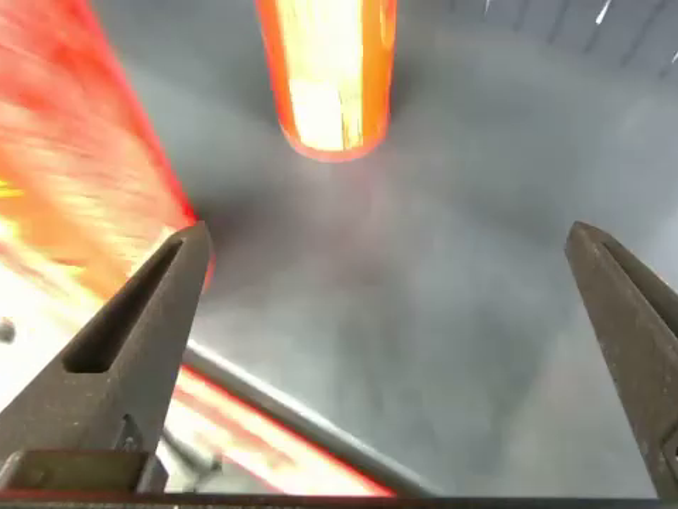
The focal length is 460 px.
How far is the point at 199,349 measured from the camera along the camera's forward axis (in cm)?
22.4

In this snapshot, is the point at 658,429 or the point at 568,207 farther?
the point at 568,207

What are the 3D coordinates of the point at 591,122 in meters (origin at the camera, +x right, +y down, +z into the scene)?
(0.163, -0.085, 0.295)

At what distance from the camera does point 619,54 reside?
0.298m

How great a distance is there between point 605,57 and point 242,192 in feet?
0.834

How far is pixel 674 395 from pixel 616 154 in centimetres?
25.3

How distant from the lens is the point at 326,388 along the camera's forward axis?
8.35 inches

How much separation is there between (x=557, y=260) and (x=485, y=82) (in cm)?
13.8

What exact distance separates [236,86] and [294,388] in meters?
0.209

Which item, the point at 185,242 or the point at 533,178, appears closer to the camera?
the point at 185,242

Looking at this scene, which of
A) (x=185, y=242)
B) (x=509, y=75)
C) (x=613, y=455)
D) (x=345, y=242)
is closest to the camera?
(x=185, y=242)

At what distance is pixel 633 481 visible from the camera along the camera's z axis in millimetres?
191

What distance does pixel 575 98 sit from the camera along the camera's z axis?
30.4 cm

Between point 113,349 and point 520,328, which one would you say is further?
point 520,328

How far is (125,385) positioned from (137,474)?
18mm

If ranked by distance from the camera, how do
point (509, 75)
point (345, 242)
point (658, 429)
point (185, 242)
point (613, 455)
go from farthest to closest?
point (509, 75)
point (345, 242)
point (613, 455)
point (185, 242)
point (658, 429)

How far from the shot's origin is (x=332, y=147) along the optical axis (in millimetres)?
268

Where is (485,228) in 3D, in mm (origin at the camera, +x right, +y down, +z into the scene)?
(81, -15, 257)

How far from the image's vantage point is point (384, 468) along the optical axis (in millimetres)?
197

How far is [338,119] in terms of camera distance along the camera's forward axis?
25.0cm

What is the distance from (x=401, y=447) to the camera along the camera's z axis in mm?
199

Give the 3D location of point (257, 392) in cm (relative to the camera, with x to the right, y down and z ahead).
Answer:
(-3.7, 6.3, 21.5)

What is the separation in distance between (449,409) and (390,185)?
12.8 cm
